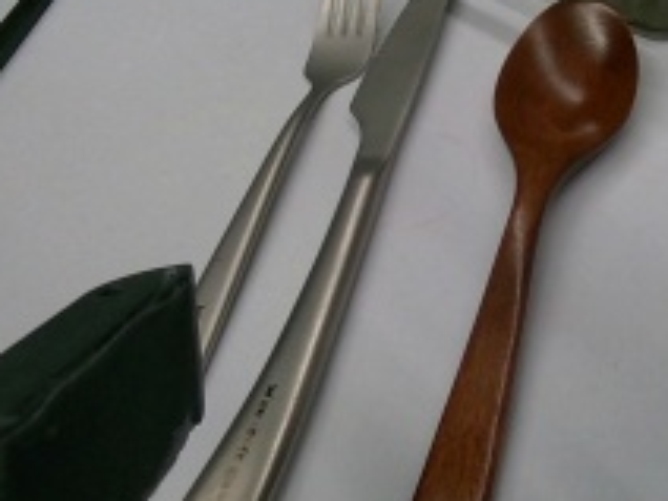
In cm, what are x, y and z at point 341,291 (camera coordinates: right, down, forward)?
(0.3, 1.0, 17.8)

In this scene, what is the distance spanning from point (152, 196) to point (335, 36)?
8.7 cm

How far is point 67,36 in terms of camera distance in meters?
0.309

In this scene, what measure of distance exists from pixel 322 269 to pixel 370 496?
0.062m

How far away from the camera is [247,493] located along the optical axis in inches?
5.93

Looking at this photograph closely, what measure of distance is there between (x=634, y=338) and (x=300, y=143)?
121 millimetres

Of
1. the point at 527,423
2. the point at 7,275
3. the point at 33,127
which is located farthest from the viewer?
the point at 33,127

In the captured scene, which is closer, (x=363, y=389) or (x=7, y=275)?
(x=363, y=389)

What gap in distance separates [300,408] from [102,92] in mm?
167

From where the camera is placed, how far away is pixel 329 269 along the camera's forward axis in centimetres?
18.3

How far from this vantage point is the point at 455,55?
0.231 meters

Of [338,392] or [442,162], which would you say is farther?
[442,162]

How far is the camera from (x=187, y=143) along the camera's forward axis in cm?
23.9

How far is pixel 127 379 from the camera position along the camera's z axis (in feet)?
0.243

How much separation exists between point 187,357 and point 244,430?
78mm

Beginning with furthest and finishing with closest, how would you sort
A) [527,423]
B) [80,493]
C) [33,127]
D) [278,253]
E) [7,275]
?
[33,127] → [7,275] → [278,253] → [527,423] → [80,493]

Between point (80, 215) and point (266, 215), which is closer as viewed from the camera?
point (266, 215)

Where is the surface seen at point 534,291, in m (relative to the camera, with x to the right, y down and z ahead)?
(0.049, 0.010, 0.163)

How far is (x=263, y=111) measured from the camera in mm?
238

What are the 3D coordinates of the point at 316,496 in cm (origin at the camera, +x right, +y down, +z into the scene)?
(-0.3, 5.2, 14.8)

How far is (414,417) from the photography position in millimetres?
152

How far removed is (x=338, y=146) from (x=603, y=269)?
93mm

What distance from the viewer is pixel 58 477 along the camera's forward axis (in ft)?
0.212
